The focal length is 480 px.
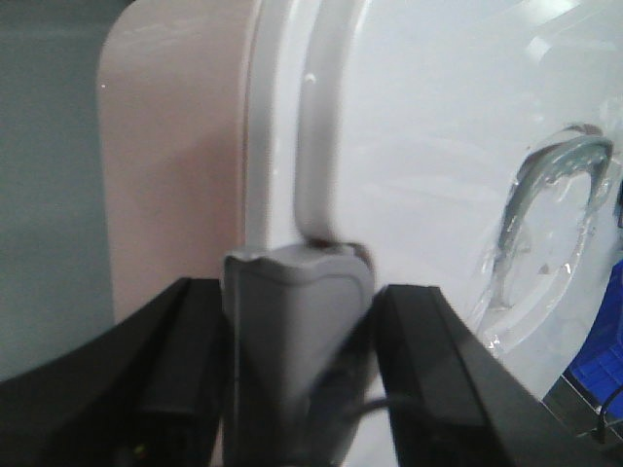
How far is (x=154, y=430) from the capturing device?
7.3 centimetres

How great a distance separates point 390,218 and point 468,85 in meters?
0.042

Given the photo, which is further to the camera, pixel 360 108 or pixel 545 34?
pixel 545 34

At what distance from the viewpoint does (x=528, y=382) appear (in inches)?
12.25

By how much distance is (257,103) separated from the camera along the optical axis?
96mm

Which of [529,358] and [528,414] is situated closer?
[528,414]

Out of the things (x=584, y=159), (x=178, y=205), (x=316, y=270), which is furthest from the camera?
(x=584, y=159)

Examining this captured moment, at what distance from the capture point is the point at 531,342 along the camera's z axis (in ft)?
0.924

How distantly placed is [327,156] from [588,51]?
13.1 cm

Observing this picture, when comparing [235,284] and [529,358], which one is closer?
[235,284]

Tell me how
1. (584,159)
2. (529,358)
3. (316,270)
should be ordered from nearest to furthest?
(316,270)
(584,159)
(529,358)

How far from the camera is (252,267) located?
9.3cm

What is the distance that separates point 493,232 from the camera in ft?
0.570

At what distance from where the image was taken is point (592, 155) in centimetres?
20.3

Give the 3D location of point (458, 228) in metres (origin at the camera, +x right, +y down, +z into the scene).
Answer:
(0.052, 0.005, 0.154)

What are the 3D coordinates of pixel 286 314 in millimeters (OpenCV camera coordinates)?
(-2, 20, 93)

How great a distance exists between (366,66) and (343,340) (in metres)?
0.058

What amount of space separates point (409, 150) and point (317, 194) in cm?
3.0

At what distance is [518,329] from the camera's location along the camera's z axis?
0.255m

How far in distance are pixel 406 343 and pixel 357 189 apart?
0.122 feet

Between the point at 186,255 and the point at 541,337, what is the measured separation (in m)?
0.252

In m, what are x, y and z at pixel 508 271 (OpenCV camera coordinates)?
(0.086, 0.025, 0.197)

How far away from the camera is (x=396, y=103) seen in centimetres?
10.9
